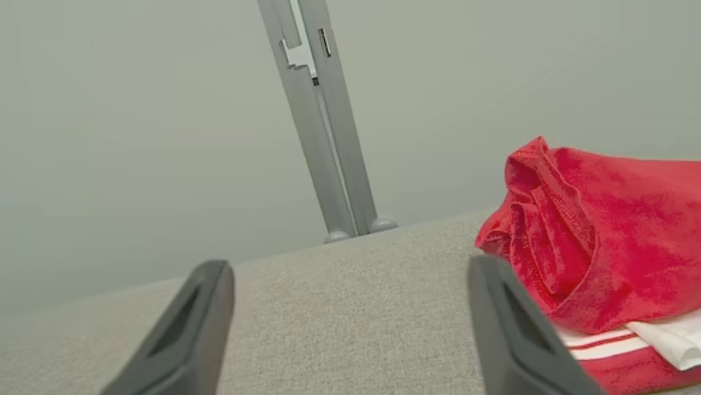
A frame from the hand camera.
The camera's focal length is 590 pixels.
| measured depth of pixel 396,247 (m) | 0.473 |
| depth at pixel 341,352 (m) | 0.349 |
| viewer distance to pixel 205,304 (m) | 0.093 |
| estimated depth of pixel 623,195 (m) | 0.343 |
